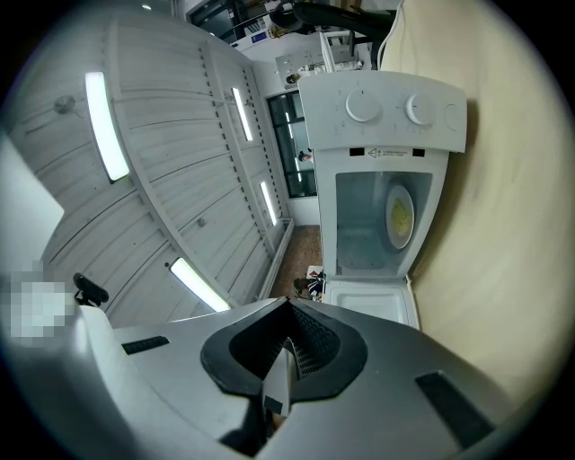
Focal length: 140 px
The spot at pixel (212,246) sits 2.1m from the camera.
The distance from the spot at pixel (330,163) to the plate at pixel (402,215) is 0.2m.
Of the spot at pixel (202,220) and the plate at pixel (402,215), the one with the larger depth is the spot at pixel (202,220).
Along the camera's viewing axis, the spot at pixel (216,187) is 2.2m out.
In this image, the depth of the spot at pixel (168,256) is roughly 1.4m.
The spot at pixel (196,164) has a depth from the camera of 1.8m.
Depth comparison of the spot at pixel (330,163) and the spot at pixel (225,110): the farther is the spot at pixel (225,110).
The distance of the spot at pixel (168,256) from the spot at pixel (196,164) is about 1.4m.
